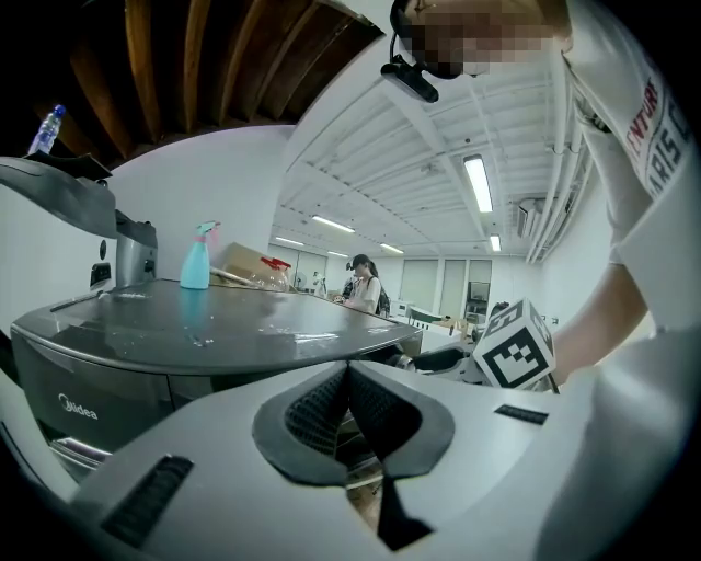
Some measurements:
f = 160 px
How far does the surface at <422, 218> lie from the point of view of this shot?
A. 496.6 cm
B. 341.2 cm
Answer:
B. 341.2 cm
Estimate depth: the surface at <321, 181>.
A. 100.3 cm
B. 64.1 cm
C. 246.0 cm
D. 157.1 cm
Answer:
C. 246.0 cm
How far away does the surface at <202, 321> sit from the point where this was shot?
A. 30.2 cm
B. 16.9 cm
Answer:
B. 16.9 cm
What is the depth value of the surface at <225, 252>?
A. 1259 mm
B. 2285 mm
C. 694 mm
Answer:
A. 1259 mm
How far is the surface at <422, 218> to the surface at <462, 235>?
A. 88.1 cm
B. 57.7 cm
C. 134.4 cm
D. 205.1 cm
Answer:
C. 134.4 cm
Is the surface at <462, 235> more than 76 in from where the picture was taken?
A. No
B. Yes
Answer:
B. Yes
